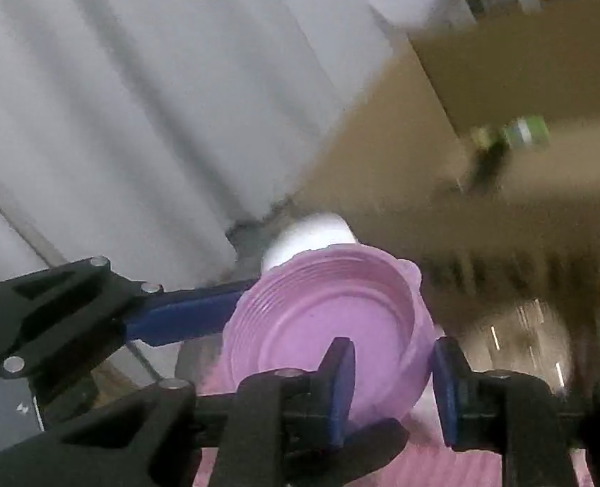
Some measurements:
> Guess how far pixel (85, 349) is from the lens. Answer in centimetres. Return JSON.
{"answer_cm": 15.4}
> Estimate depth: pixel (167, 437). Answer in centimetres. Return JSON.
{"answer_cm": 7.6}
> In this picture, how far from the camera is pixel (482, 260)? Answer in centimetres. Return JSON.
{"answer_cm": 24.5}
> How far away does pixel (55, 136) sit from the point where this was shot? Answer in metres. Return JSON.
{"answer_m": 1.058}
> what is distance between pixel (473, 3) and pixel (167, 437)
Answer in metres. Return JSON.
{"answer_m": 1.251}
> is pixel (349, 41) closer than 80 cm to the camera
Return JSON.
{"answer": false}
